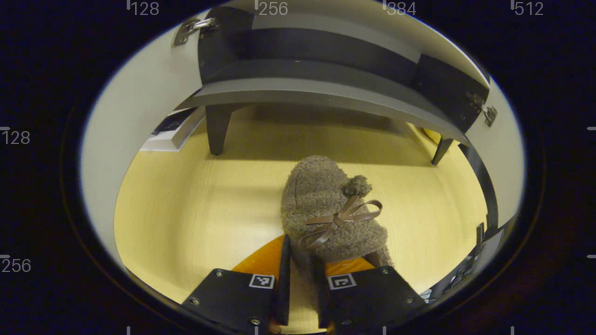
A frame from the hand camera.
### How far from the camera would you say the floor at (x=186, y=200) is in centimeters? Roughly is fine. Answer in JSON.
{"answer_cm": 17}

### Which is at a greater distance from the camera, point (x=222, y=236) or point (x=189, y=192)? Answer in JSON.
{"answer": "point (x=189, y=192)"}

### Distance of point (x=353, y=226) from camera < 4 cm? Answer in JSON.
{"answer": false}

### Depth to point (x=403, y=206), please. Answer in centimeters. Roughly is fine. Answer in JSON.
{"answer_cm": 19}

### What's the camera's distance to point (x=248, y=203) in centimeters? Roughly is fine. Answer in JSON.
{"answer_cm": 18}

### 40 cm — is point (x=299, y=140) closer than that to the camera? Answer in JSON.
{"answer": true}

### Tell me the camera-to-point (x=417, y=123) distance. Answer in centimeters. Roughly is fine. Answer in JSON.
{"answer_cm": 14}

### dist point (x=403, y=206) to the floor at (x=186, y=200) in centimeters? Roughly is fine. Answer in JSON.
{"answer_cm": 34}

